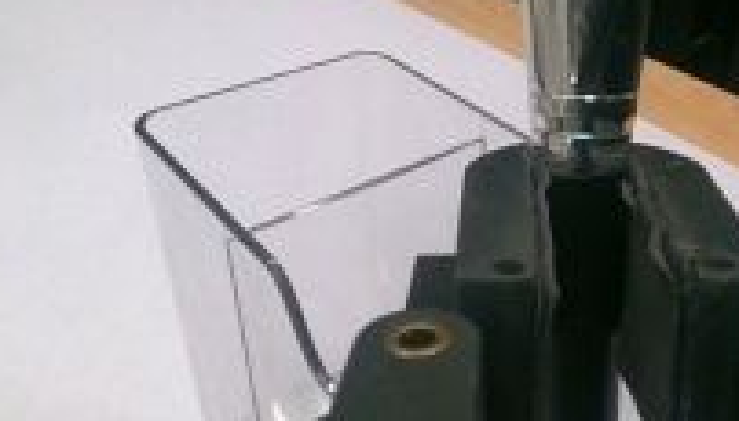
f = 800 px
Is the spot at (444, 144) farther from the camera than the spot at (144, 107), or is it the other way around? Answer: The spot at (144, 107)
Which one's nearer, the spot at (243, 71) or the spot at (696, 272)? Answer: The spot at (696, 272)
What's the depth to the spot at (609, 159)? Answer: 8.4 centimetres
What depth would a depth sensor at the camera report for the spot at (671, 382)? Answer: 7.2 centimetres
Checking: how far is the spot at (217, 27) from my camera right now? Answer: 46.5 centimetres
